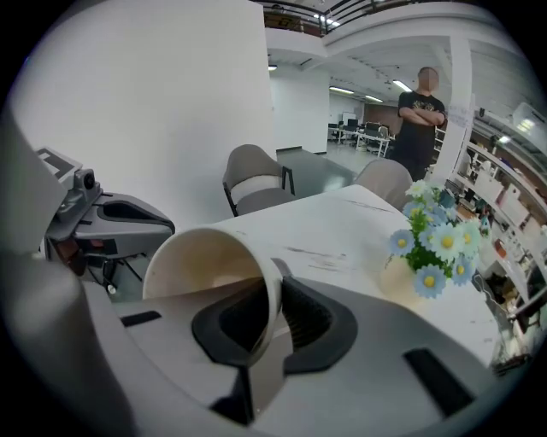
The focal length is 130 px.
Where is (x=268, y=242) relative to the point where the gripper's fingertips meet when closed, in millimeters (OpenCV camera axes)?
(-10, 8, 178)

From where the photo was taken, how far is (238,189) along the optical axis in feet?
3.65

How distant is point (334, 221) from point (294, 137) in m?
4.07

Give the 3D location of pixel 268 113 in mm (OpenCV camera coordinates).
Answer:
(-61, -810, 869)

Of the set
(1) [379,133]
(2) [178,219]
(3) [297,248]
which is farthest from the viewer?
(1) [379,133]

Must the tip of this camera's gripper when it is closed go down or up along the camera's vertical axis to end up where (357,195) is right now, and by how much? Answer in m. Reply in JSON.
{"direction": "up", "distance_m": 0.121}

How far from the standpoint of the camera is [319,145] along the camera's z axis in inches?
156.69

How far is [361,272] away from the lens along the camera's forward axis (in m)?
0.21

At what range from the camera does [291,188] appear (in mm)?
978

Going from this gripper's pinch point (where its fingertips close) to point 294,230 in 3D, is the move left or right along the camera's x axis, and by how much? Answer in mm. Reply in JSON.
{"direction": "right", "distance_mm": 50}

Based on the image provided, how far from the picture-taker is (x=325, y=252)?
0.26 metres

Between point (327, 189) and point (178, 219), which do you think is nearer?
point (178, 219)

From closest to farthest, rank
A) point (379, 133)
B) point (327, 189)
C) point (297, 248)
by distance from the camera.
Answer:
point (297, 248) < point (327, 189) < point (379, 133)

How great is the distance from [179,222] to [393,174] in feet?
5.63

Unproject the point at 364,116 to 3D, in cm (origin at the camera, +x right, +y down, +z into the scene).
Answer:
(375.9, -424.1, 404.2)

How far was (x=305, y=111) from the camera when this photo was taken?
3.16 metres

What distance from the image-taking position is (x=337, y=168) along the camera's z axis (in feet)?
9.10

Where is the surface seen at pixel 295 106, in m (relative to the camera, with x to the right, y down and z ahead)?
(0.535, -3.119, 3.002)

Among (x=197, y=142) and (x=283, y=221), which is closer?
(x=283, y=221)

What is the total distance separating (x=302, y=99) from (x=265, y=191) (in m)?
3.75

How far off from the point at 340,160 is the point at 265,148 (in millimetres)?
3021

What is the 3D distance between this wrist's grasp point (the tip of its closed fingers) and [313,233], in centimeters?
21.2

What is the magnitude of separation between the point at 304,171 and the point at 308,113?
2.23 metres

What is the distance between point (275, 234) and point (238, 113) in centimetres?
98.3

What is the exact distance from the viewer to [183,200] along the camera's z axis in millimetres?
1005

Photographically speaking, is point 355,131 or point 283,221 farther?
point 355,131

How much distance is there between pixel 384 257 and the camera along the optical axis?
0.23 meters
